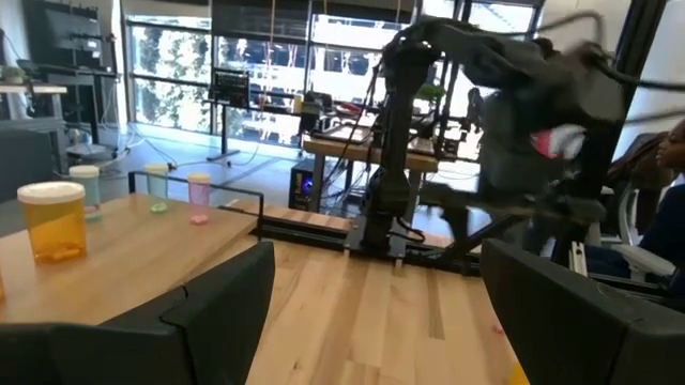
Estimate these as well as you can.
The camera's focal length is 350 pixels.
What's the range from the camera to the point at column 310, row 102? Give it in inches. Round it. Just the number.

140

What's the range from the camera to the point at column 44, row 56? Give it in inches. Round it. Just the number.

134

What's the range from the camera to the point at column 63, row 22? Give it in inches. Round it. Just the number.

136

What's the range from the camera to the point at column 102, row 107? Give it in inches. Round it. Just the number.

153

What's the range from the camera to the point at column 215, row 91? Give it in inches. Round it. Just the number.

164

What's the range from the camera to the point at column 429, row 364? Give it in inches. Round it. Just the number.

18

